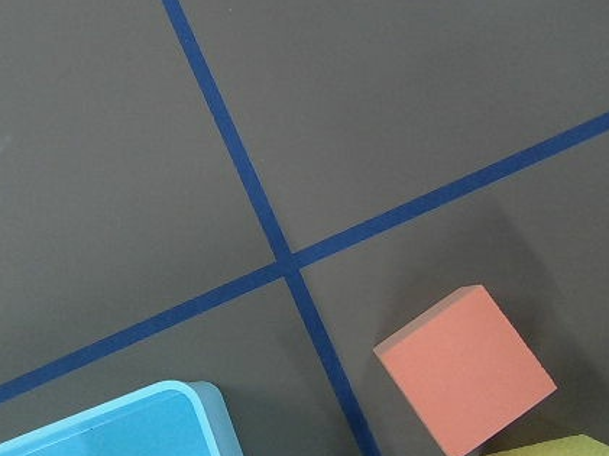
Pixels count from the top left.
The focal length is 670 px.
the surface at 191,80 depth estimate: 419 millimetres
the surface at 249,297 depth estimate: 405 millimetres
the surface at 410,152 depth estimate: 411 millimetres
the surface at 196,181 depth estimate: 412 millimetres
